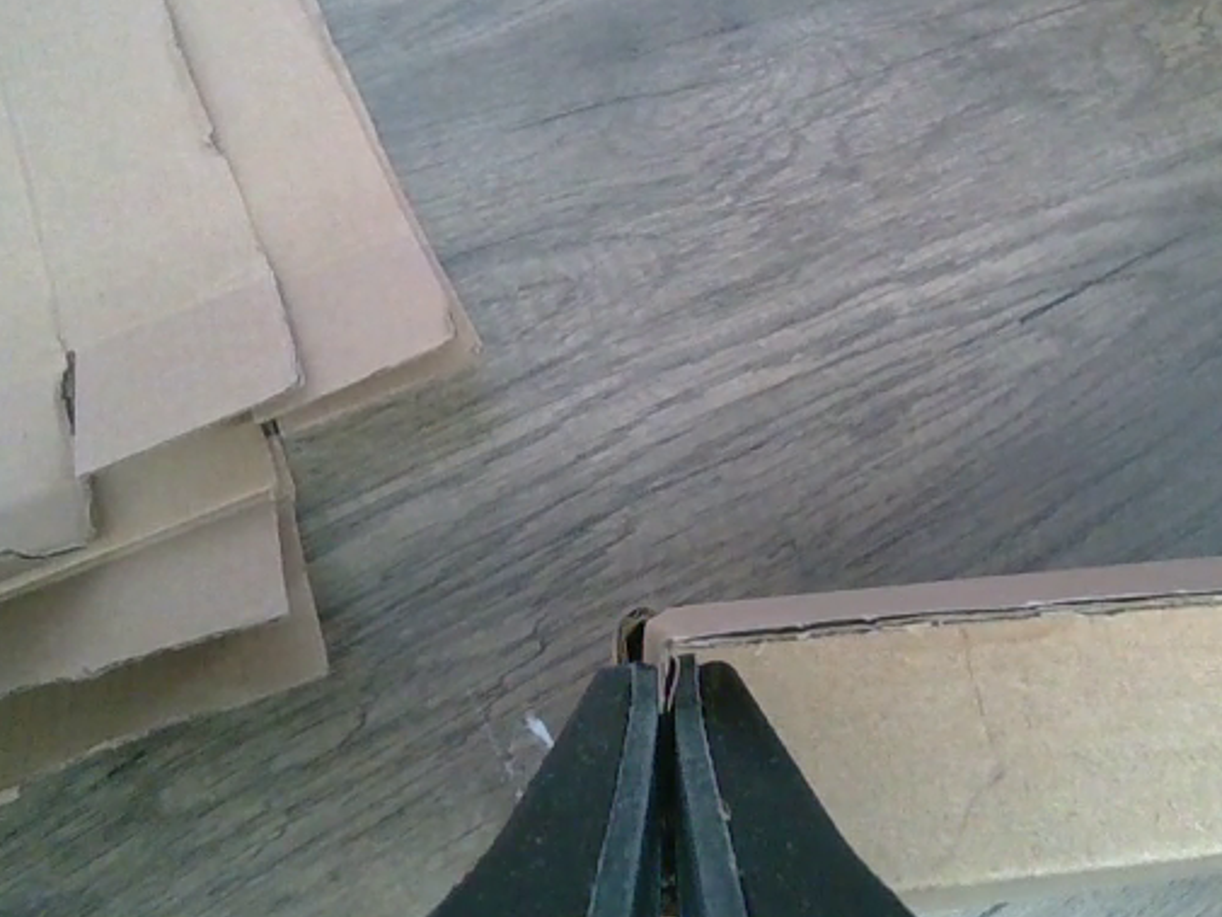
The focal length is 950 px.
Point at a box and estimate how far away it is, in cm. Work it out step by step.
Position in the image: (1007, 736)
Edges: (1031, 573), (1062, 886)
Size in pixels = √((1062 - 1031)² + (886 - 573)²) = 315 px
Real size ≈ 3.4 cm
Distance = focal length · real size / size in pixels = 950 · 3.4 / 315 = 10.3 cm
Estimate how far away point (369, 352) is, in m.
0.247
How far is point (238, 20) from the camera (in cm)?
33.0
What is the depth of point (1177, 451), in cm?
27.7
